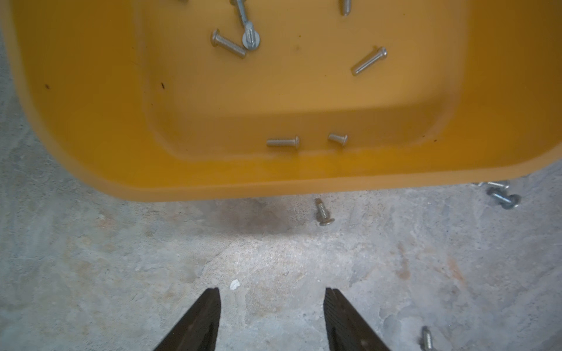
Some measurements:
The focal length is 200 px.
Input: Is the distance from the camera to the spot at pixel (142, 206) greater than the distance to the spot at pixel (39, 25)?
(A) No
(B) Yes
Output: (B)
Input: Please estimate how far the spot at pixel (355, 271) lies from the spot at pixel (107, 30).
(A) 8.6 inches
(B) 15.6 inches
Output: (A)
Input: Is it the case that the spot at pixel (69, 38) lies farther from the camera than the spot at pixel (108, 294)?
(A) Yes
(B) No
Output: (B)
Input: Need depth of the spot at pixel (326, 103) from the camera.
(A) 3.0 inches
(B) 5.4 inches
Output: (B)
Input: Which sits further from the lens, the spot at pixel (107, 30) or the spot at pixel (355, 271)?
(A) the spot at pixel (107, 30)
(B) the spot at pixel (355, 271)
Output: (B)
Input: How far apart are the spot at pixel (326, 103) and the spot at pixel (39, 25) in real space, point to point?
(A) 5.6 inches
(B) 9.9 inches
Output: (A)
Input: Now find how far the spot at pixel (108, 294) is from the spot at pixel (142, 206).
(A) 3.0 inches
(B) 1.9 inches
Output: (A)
